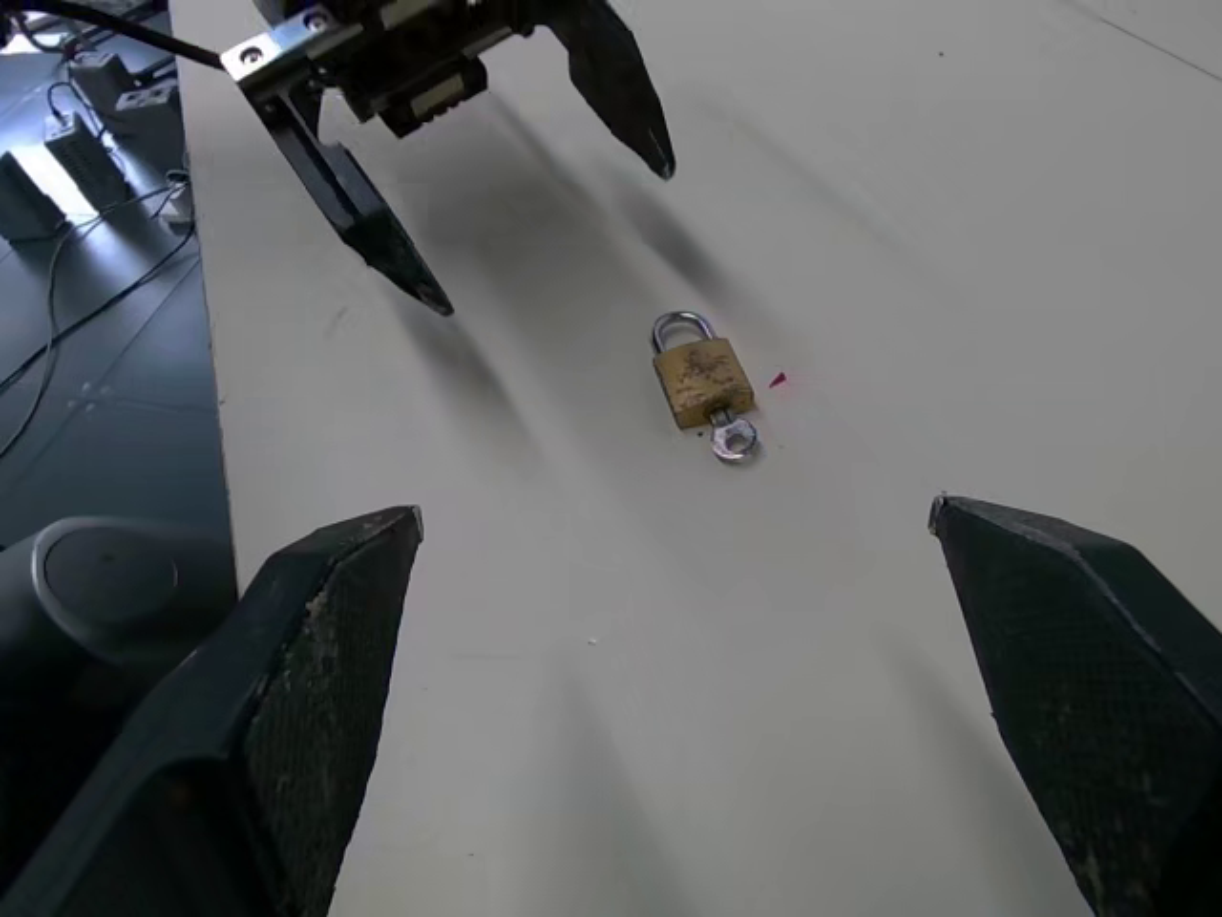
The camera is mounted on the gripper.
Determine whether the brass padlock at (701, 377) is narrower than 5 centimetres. Yes
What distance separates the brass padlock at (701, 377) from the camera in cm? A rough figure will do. 22 centimetres
